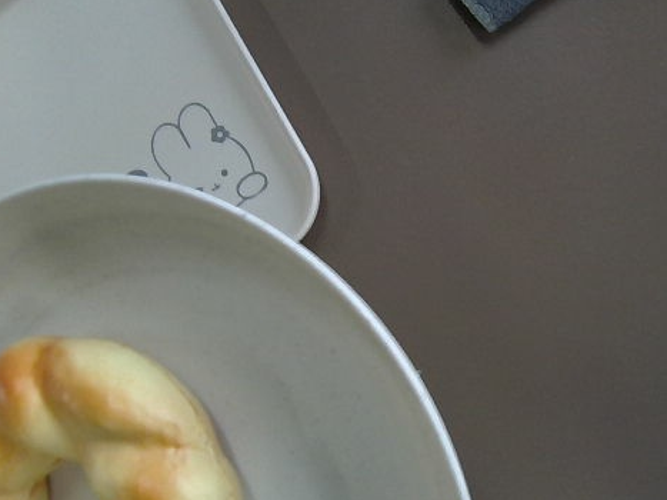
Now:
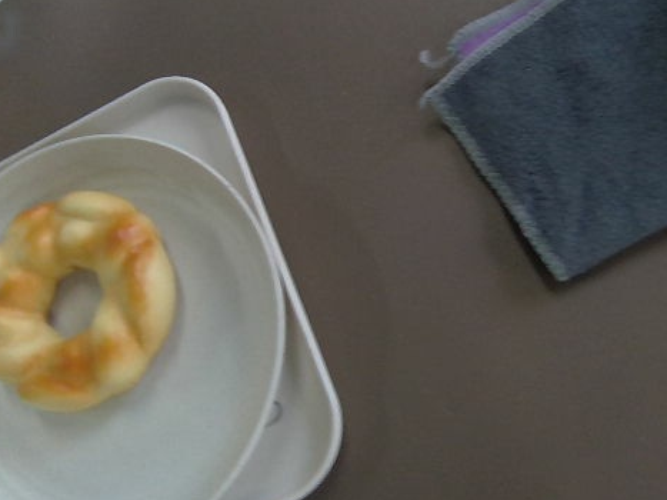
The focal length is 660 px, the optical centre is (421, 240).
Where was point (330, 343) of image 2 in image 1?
[297, 114]
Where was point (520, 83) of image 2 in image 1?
out of view
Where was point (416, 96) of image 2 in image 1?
out of view
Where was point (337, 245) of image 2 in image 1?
[292, 27]
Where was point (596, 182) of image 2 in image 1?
out of view
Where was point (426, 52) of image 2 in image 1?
out of view
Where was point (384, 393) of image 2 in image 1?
[347, 150]
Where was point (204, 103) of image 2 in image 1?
out of view
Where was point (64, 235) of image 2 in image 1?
moved
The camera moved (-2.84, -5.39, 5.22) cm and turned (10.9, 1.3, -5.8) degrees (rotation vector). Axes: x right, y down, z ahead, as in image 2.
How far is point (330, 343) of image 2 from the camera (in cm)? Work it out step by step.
Match in image 1: (297, 114)
Lens distortion: small
With the camera's turn undone = (297, 114) rotated by (-10.9, -1.3, 5.8) degrees = (291, 228)
Shift in y = 228 - 343 = -115 px
Pixels from centre = 228 - 240 = -12 px
Depth = (focal length * move down - pixels from centre * move ahead) / shift = (660 * (-5.39) - (-12) * 5.22) / (-115) = (-3557.4 - (-62.64)) / (-115) = -3494.76 / (-115) = 30.4 cm
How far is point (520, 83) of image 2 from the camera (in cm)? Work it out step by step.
Match in image 1: out of view, so can't triangulate
Estimated depth: about 30.0 cm
